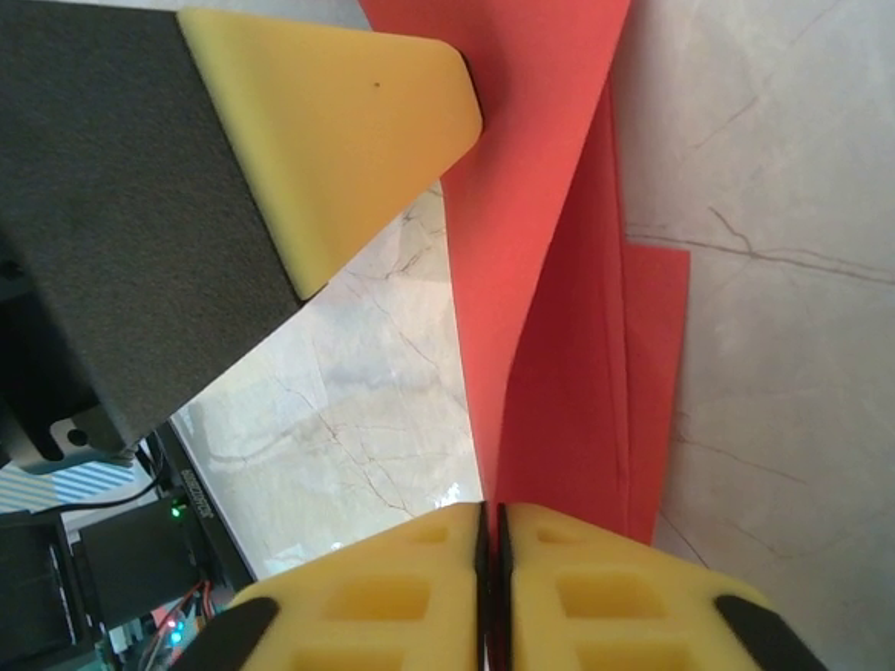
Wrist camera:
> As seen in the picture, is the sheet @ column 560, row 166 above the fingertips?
yes
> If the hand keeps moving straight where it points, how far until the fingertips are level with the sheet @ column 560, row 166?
0.021 m
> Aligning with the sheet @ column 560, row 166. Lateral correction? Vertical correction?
right: 0.010 m, up: 0.052 m
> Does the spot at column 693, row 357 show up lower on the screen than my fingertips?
no
